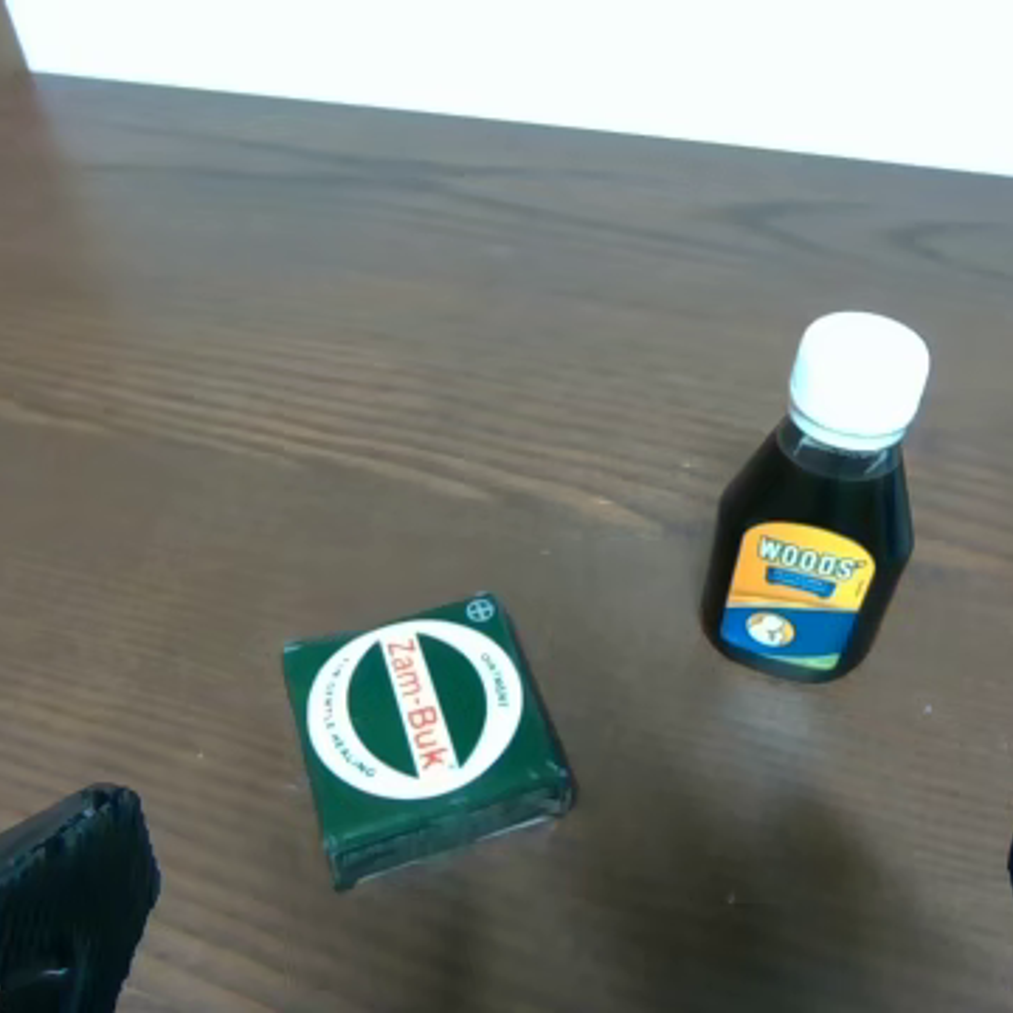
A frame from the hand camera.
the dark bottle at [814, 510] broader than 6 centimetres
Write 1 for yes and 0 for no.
0

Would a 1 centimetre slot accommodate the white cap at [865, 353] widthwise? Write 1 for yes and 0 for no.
0

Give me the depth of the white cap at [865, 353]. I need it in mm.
215 millimetres

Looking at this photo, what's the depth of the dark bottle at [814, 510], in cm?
23.6 centimetres

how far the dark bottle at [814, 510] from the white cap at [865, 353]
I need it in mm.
43 millimetres

